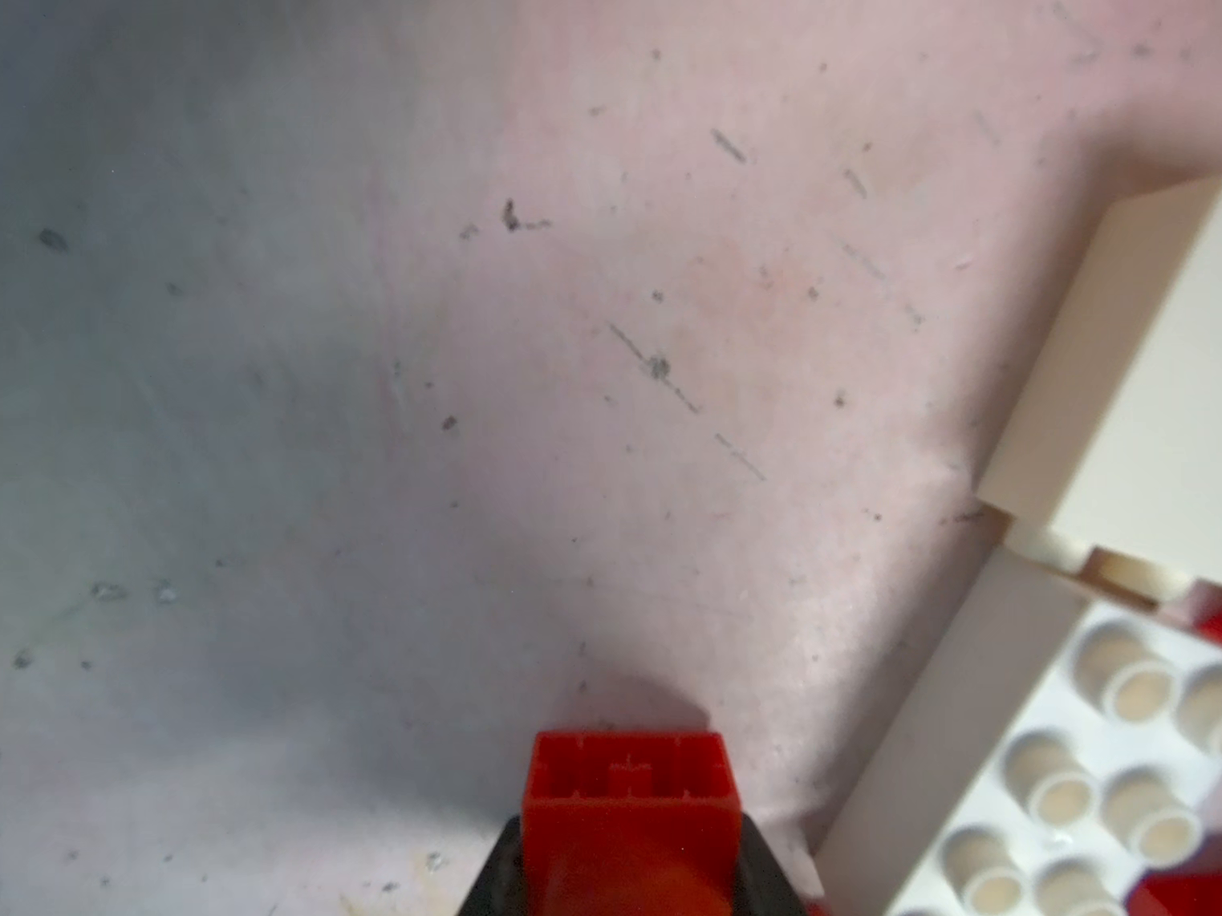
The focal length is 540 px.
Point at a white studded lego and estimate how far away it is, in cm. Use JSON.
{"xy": [1075, 719], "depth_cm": 7.1}
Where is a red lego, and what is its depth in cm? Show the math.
Position in the image: (631, 807)
Edges: (522, 847), (737, 847)
Span in the image = 737 - 522 = 215 px
Real span: about 3.0 cm
Depth = focal length * real span / span in the image = 540 * 3.0 / 215 = 7.5 cm
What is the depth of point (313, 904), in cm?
10.3
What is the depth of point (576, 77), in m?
0.064
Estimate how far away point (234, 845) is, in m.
0.099
